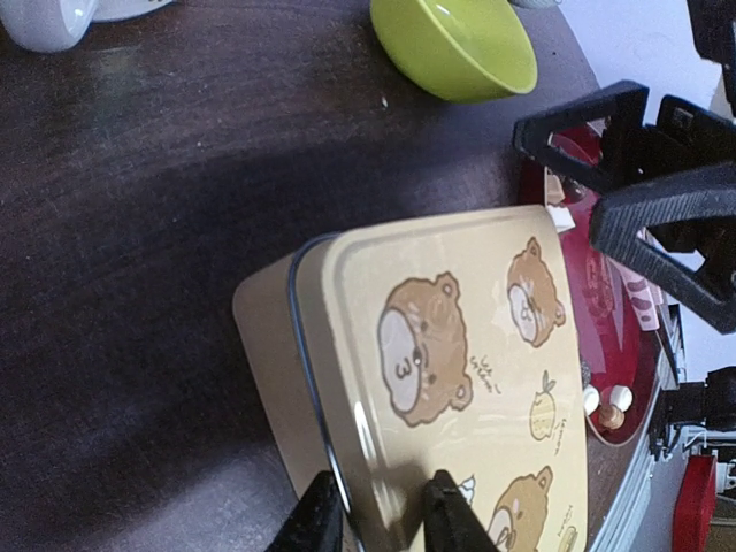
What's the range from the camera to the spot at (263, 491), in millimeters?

124 millimeters or so.

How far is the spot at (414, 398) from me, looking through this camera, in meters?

Somewhere near 0.093 meters.

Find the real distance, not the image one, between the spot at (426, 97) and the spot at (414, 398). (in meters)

I get 0.183 meters.

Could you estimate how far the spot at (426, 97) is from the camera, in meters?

Estimated at 0.209 meters.

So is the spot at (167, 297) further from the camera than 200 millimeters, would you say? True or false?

False

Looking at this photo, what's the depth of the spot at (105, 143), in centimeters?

Depth: 10.5 centimeters.

